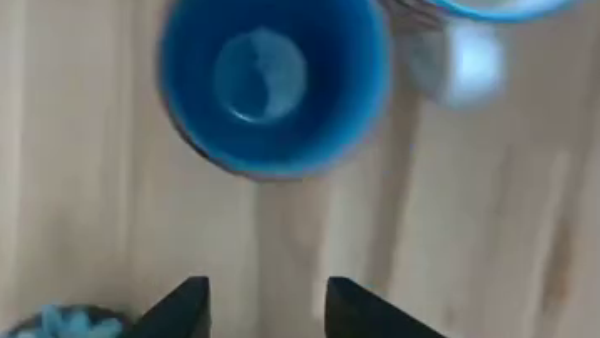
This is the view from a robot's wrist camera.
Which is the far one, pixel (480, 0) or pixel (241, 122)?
Pixel (241, 122).
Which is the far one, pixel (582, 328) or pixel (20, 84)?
Pixel (582, 328).
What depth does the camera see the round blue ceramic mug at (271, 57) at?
About 29.7 centimeters.
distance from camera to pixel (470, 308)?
About 32.9 centimeters.
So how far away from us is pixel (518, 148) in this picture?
About 32.0 centimeters.
